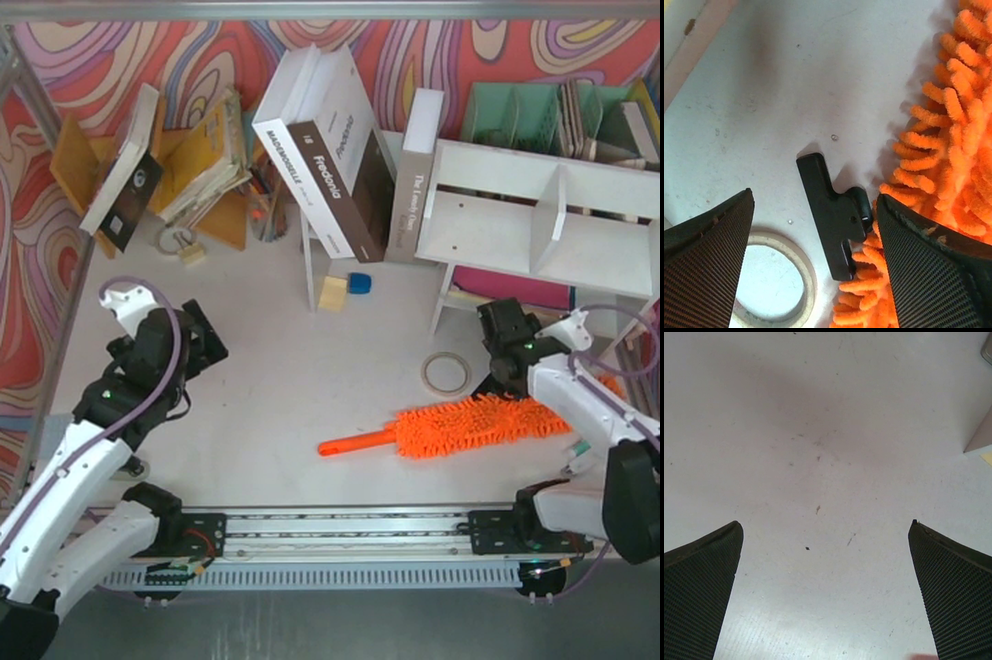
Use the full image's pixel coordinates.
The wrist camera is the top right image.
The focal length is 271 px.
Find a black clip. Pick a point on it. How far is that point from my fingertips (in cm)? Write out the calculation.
Where the fingertips would meet: pixel (814, 198), depth ~ 14.9 cm
Black clip: pixel (832, 212), depth ~ 19.6 cm
Ahead = object depth - fingertip depth = 19.6 - 14.9 = 4.7 cm
Right of the fingertips ~ 1.2 cm
Down from the fingertips ~ 1.5 cm
Straight-line distance = sqrt(ahead**2 + right**2 + down**2) = sqrt(4.7**2 + 1.2**2 + 1.5**2) = 5.1 cm
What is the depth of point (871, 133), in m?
0.193
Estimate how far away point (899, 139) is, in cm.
18.8
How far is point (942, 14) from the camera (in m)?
0.170
